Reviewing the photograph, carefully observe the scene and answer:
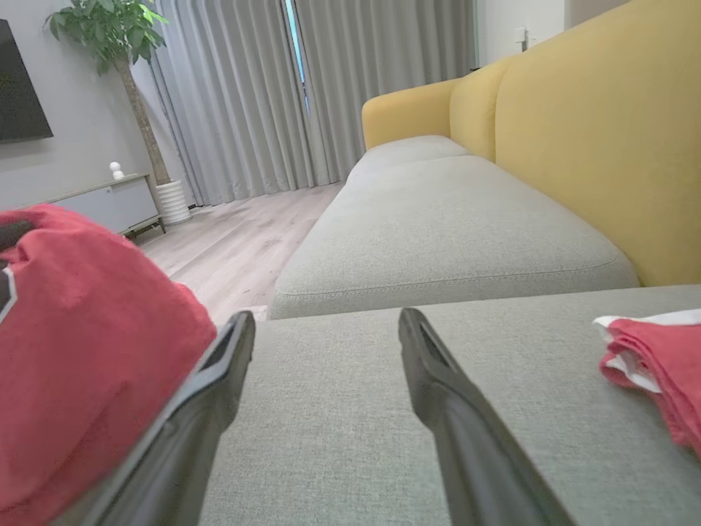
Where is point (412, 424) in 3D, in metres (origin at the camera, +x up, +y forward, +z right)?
(-0.104, 0.228, 0.040)

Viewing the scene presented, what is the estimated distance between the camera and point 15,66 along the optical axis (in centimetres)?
206.9

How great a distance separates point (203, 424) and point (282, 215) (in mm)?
2741

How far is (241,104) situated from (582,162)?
343.1 centimetres

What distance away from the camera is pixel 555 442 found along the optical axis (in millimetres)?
205

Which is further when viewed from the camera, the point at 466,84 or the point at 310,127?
the point at 310,127

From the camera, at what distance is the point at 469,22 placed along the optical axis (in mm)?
3108

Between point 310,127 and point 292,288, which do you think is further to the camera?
point 310,127

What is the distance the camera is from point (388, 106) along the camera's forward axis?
262.7cm

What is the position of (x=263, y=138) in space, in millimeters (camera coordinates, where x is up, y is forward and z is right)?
(1227, 3599, -859)

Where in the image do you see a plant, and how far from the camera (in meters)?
(109,36), 2.732 meters

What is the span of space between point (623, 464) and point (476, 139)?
162.9cm

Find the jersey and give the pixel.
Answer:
(59, 351)

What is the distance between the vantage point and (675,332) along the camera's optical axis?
0.695 ft

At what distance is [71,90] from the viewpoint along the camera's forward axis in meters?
2.530

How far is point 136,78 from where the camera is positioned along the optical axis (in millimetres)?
3246

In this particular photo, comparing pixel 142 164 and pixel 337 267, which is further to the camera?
pixel 142 164

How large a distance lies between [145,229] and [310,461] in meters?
3.393

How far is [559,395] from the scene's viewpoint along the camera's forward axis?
238mm
